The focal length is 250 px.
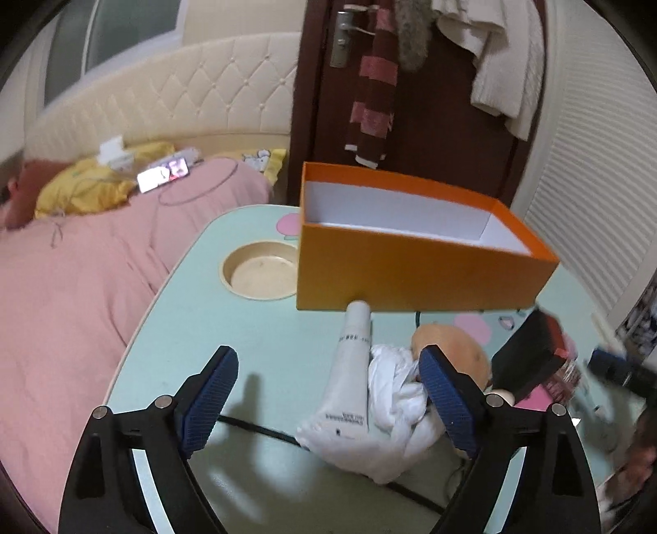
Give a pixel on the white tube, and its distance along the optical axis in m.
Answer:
(351,370), 0.122 m

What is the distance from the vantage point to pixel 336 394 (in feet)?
0.360

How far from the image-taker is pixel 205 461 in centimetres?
8.9

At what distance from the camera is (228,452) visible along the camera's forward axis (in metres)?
0.096

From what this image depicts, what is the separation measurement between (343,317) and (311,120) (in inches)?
26.24

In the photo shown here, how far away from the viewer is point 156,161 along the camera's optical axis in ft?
1.883

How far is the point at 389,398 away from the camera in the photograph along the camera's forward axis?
10.6 cm

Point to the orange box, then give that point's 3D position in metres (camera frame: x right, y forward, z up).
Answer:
[411, 270], at (0.054, 0.157, 0.005)

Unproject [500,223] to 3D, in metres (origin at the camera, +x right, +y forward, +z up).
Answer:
(0.209, 0.249, 0.067)

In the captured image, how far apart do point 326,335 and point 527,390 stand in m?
0.143

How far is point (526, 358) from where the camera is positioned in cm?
10.5

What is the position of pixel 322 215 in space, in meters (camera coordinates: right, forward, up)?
(-0.006, 0.264, 0.068)

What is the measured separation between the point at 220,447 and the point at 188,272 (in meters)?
0.146

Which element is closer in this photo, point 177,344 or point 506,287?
point 177,344

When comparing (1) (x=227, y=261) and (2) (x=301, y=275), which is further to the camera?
(1) (x=227, y=261)

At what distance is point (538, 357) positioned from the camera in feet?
0.324

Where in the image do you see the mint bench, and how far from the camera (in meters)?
(197, 304), 0.167 meters

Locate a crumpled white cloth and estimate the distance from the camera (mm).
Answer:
[394, 394], 106 mm

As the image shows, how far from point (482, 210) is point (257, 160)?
601 mm

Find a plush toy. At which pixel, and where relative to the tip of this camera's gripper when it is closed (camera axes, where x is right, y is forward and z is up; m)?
[455,345], offset (0.071, -0.006, -0.002)

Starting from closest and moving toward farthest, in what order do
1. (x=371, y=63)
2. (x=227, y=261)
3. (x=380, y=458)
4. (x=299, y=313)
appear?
(x=380, y=458) → (x=299, y=313) → (x=227, y=261) → (x=371, y=63)

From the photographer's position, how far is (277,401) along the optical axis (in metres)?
0.123
